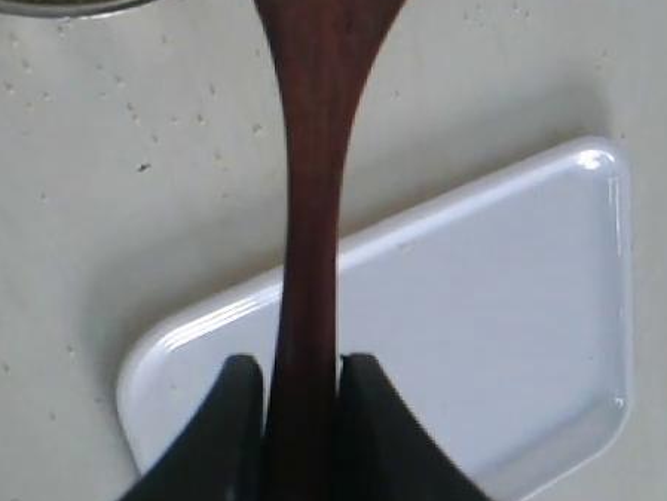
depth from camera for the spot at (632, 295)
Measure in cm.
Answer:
42
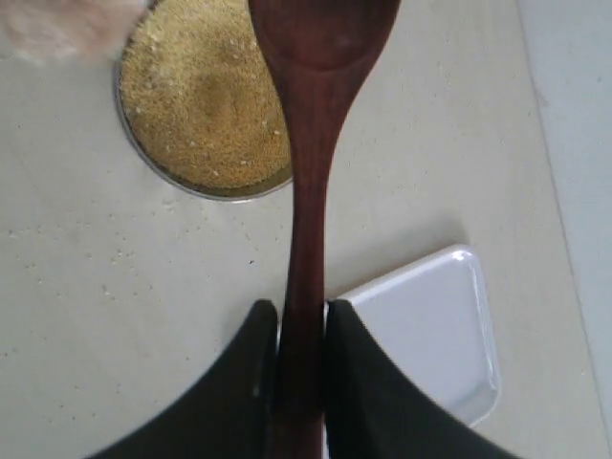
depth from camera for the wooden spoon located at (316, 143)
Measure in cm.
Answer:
11
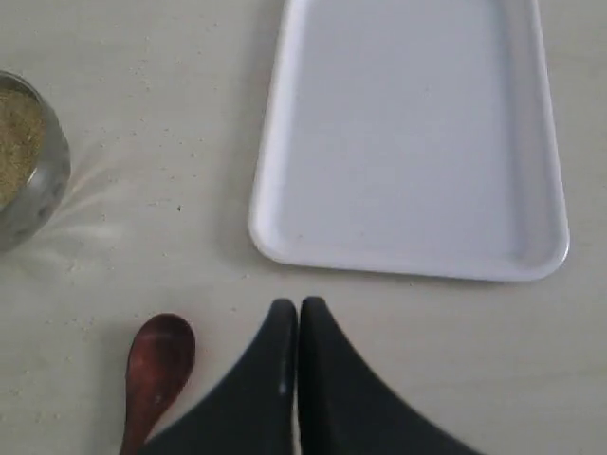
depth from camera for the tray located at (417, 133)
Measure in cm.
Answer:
35
